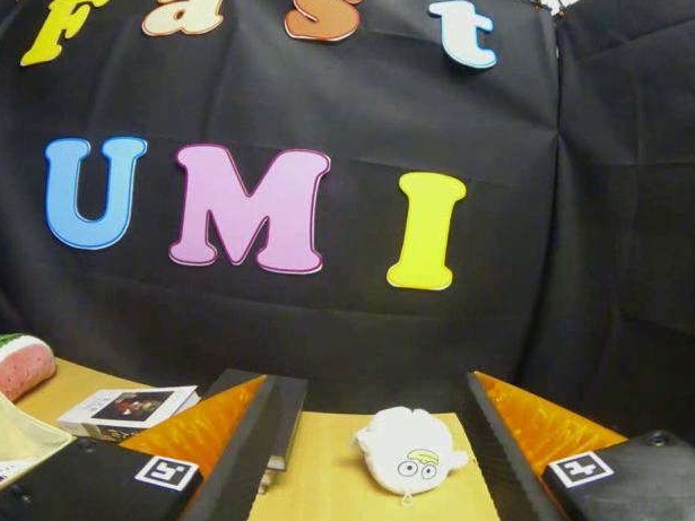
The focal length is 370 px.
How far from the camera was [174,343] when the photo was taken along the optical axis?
0.840 meters

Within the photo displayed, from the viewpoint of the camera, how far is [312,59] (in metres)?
0.796

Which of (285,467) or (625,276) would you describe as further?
(625,276)

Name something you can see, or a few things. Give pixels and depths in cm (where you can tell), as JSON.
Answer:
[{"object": "watermelon-slice plush", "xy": [11, 364]}, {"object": "white plush toy", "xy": [409, 452], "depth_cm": 48.1}]

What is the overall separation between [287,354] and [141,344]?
38.3 centimetres

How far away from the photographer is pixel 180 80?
2.476ft

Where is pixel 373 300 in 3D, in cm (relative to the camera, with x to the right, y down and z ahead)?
(6.2, 11.1, 89.8)

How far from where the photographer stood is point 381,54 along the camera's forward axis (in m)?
0.820

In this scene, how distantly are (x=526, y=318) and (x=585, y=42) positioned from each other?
3.307 feet

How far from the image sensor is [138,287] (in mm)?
813

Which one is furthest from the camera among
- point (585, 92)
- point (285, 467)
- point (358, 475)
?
point (585, 92)

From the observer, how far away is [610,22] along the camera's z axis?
0.638 meters

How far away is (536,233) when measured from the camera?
95.6 cm

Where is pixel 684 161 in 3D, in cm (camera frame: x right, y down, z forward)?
(72.7, -23.3, 52.6)

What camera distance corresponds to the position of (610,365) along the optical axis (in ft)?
2.345

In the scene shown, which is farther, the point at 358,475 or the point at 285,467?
the point at 358,475

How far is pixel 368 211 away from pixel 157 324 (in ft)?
2.022

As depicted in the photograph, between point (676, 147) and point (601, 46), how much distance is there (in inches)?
18.22
